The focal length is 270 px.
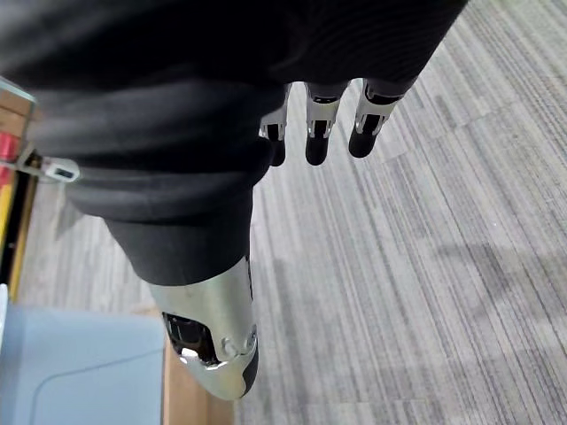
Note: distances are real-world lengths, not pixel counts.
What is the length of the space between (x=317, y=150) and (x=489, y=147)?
1.712 ft

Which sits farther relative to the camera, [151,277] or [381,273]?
[381,273]

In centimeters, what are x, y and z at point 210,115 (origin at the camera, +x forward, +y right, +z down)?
(4.9, -1.2, -1.9)

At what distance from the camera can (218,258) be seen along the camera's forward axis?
0.060 meters

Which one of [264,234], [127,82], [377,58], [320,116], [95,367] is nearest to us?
[127,82]

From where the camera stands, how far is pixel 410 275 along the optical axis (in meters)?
0.524

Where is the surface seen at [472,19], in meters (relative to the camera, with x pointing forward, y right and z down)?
(0.602, 0.443, -0.460)

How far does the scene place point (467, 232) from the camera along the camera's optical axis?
500 millimetres

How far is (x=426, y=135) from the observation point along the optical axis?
585 millimetres

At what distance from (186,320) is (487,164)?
63.3 centimetres

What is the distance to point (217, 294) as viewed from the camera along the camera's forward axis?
6.3 centimetres

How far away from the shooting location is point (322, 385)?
0.545m

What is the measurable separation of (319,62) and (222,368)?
0.080 m

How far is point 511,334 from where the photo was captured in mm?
431

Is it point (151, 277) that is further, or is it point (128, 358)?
point (128, 358)

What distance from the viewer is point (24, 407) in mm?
405

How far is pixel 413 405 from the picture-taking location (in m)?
0.466

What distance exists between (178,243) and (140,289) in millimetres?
995

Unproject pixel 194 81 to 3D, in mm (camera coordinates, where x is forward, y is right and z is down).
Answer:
(46, -14, -24)

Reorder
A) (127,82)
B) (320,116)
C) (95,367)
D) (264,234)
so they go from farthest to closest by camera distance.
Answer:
(264,234), (95,367), (320,116), (127,82)

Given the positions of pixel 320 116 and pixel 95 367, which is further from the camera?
pixel 95 367

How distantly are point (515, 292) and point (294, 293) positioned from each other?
15.87 inches

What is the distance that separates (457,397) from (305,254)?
37.5 cm
